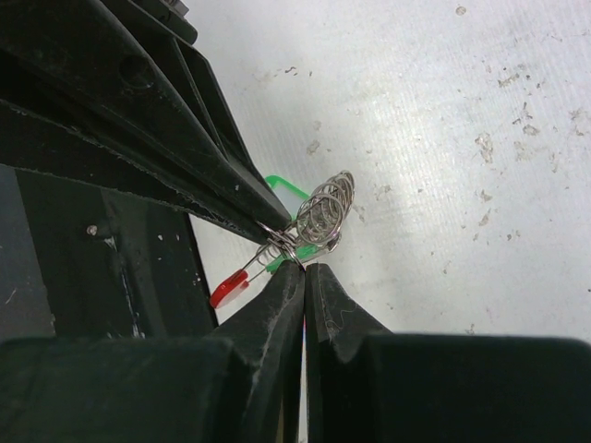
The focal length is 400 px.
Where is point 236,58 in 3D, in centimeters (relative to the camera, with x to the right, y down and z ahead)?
(-4.5, -12.7, 31.3)

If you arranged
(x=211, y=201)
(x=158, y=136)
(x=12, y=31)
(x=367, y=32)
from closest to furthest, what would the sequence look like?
(x=12, y=31) < (x=158, y=136) < (x=211, y=201) < (x=367, y=32)

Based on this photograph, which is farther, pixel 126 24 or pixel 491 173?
pixel 491 173

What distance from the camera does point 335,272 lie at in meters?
0.296

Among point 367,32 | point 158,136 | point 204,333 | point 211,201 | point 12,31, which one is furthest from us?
point 204,333

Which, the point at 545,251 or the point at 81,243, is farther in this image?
the point at 81,243

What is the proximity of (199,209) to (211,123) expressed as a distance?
0.101 feet

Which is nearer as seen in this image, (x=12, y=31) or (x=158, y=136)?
(x=12, y=31)

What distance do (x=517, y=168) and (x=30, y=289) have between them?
0.394 meters

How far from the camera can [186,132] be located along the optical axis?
4.70 inches

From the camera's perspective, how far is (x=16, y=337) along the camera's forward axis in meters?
0.344

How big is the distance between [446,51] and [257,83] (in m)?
0.142

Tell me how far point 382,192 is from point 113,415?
0.896ft

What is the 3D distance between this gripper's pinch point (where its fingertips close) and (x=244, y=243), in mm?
165

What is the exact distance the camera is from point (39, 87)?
0.334ft

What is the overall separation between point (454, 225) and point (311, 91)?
14.4 cm

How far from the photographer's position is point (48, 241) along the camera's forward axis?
33.8 cm

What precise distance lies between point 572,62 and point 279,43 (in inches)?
8.26

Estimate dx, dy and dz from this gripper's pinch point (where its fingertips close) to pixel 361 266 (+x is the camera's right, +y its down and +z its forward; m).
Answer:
(0.045, 0.015, 0.143)

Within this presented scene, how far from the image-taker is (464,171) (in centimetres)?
28.0

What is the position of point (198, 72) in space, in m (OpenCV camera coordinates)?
(-0.038, -0.059, 0.160)

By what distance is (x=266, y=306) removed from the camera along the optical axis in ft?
0.319

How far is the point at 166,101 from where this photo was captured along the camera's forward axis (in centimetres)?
11.2

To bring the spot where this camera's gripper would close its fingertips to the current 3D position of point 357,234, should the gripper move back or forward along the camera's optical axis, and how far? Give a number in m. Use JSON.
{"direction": "forward", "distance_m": 0.143}

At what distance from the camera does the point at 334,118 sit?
0.977 ft

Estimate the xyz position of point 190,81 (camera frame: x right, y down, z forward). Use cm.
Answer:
(-3.6, -4.9, 14.1)

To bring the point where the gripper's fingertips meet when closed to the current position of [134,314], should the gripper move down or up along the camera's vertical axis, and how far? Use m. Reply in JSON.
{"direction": "down", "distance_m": 0.056}
